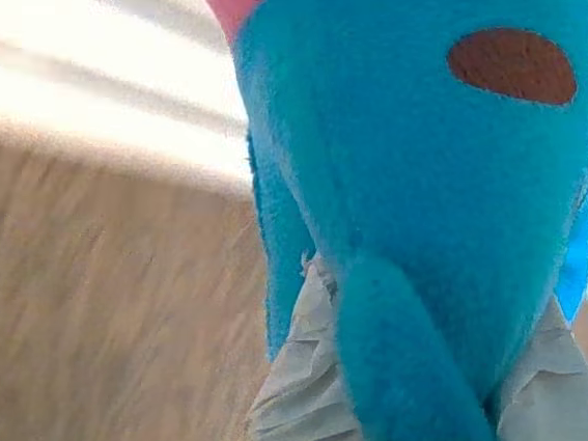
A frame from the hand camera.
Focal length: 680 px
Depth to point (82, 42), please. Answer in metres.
0.303

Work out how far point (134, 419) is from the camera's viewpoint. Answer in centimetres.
48.9

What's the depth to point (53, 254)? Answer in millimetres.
400

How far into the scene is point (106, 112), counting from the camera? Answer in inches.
12.7

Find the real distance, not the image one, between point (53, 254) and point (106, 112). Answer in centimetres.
11.5

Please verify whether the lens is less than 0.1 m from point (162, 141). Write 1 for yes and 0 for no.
0

